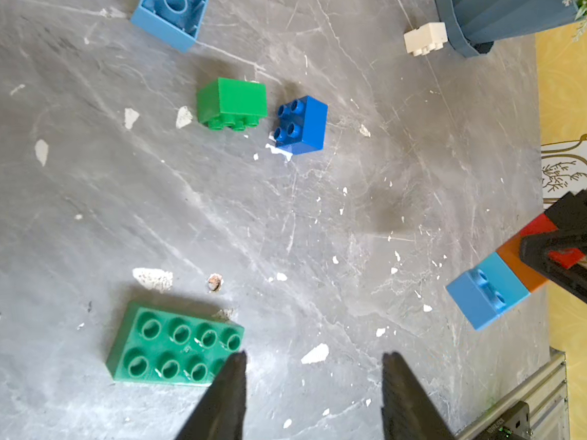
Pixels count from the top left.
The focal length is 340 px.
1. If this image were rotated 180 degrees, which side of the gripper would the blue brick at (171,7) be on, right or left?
Right.
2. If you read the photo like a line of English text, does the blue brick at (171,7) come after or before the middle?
Before.
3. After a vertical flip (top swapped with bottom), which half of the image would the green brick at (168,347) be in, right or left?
Left.
